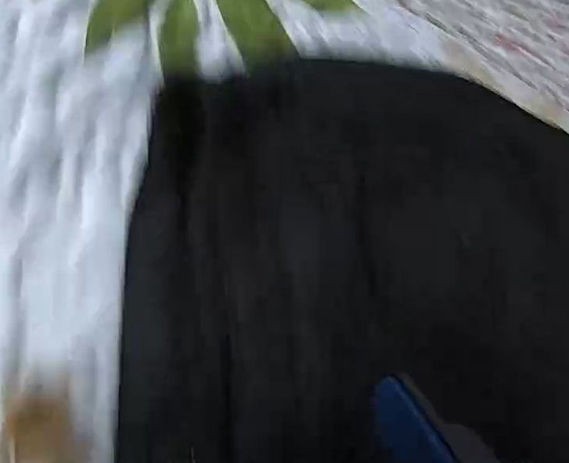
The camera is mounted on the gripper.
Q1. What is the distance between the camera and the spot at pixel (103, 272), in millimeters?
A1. 137 millimeters

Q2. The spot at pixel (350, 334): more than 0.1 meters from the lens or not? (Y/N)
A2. Y

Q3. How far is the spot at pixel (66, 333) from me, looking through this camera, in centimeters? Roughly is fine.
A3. 13 centimeters

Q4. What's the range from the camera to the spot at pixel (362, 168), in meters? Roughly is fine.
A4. 0.19 meters

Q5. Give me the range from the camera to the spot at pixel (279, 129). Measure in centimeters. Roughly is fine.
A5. 18 centimeters

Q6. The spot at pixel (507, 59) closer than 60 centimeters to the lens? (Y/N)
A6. Y

